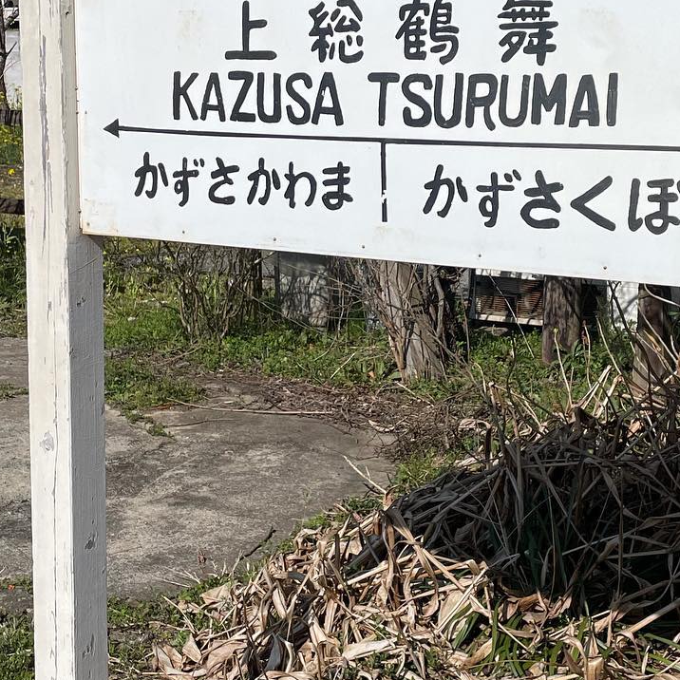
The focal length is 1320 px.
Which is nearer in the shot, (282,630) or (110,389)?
(282,630)

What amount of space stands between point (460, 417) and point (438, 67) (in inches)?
135

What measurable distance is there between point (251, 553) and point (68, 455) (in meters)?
1.84

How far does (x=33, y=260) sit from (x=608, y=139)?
128 cm

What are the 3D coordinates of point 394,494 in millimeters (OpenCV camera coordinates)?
(171, 475, 4109)

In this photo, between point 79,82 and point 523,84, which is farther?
point 79,82

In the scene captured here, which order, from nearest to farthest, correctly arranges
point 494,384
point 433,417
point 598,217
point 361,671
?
1. point 598,217
2. point 361,671
3. point 494,384
4. point 433,417

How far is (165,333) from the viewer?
24.4 ft

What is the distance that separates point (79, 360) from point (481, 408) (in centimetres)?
210

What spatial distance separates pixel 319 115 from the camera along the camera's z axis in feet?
7.76

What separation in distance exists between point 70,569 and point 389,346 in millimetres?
4181

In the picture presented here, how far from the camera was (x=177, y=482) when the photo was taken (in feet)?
17.4

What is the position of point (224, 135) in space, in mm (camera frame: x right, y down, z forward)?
(-216, -386, 2487)

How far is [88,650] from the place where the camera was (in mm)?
2843

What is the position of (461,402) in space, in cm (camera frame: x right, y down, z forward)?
(55, 28, 598)

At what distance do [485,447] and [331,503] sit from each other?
1.28 metres

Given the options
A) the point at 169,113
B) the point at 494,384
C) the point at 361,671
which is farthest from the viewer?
the point at 494,384

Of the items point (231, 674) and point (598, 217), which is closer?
point (598, 217)

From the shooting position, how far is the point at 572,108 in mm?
2074

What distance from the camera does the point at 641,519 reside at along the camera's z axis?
3.43 metres

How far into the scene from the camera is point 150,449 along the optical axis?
18.8 ft

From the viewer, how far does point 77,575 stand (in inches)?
110

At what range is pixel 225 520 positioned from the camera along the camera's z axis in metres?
4.90
